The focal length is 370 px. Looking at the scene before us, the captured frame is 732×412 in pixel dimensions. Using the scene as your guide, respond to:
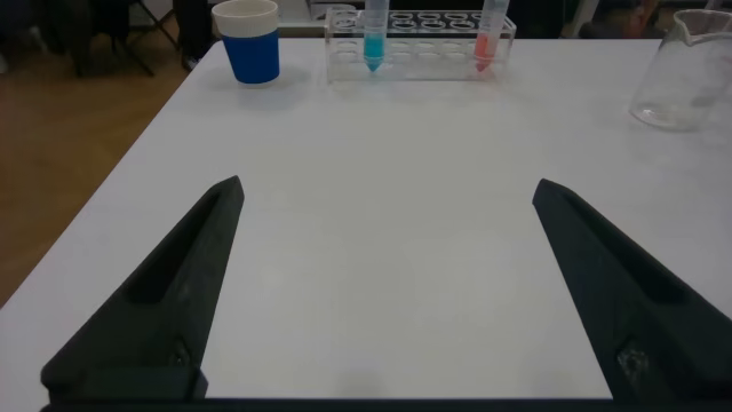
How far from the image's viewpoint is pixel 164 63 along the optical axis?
2262mm

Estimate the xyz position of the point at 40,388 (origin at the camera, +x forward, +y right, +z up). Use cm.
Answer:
(20.7, -18.1, -10.4)

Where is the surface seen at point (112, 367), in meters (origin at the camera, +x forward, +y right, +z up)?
(0.066, -0.045, -0.029)

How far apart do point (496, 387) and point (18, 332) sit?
29.8cm

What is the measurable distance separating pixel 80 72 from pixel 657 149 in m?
2.699

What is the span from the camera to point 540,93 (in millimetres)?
476

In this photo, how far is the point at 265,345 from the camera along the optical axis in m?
0.229

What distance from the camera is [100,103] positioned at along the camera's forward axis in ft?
6.278

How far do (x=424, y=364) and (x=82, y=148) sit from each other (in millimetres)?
1921

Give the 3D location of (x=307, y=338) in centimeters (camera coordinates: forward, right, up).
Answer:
(23.2, -3.3, -8.4)

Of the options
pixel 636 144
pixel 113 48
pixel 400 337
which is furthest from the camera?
pixel 113 48

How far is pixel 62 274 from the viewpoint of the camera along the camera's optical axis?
267 mm

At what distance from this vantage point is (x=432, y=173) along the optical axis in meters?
0.355

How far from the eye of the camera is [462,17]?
509 millimetres

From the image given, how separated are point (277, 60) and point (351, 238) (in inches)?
11.92

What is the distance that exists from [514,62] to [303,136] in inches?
13.92

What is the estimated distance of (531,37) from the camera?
47.25 inches

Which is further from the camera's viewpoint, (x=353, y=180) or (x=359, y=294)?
(x=353, y=180)

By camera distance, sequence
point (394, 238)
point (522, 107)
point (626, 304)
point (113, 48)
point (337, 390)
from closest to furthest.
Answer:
point (626, 304)
point (337, 390)
point (394, 238)
point (522, 107)
point (113, 48)

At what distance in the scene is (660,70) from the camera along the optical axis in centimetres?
38.9

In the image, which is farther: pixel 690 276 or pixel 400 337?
pixel 690 276

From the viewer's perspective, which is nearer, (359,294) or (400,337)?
(400,337)

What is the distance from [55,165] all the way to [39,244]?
0.476m
